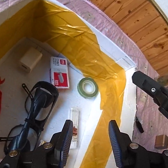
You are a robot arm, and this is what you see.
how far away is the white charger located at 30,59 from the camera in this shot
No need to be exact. Approximately 21 cm.
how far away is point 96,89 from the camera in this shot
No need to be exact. Approximately 28 cm.
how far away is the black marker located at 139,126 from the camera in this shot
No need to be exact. Approximately 34 cm.
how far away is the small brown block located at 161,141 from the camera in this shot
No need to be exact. Approximately 35 cm.
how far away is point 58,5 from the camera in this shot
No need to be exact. Approximately 16 cm.
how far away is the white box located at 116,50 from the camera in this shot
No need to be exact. Approximately 20 cm.
